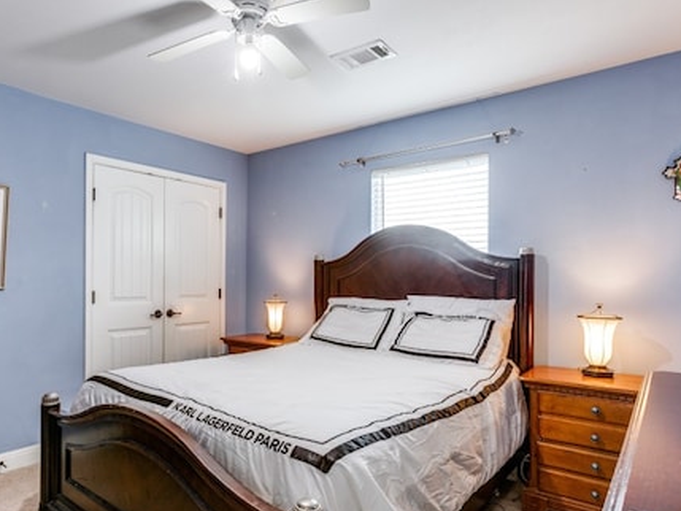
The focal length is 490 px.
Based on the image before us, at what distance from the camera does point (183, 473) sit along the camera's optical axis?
1.60 meters

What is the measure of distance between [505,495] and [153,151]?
347 cm

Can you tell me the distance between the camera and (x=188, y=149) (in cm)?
416

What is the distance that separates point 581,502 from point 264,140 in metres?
3.43

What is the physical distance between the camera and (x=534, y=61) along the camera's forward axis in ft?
9.57

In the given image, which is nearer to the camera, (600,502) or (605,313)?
(600,502)

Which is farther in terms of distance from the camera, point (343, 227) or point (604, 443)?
point (343, 227)

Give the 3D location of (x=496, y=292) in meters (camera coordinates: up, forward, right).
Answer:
(-0.24, 3.28, 0.98)

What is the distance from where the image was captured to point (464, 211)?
359 cm

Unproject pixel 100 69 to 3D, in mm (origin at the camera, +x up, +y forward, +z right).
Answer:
(1106, 2758, -1423)

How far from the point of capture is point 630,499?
0.91 meters

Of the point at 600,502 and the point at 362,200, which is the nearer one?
the point at 600,502

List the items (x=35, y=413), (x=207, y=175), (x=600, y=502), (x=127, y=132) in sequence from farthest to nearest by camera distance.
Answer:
(x=207, y=175), (x=127, y=132), (x=35, y=413), (x=600, y=502)

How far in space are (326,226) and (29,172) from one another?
90.2 inches

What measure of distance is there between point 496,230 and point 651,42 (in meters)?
1.30

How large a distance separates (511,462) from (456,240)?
55.4 inches

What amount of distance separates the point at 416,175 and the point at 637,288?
1597 millimetres

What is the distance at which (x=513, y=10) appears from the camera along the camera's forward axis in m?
2.36

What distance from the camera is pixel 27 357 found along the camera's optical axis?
3005 millimetres

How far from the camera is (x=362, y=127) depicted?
4047 millimetres

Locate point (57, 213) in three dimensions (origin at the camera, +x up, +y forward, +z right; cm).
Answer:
(30, 321, -198)

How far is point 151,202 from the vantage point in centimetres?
384

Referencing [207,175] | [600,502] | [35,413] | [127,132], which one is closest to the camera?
[600,502]
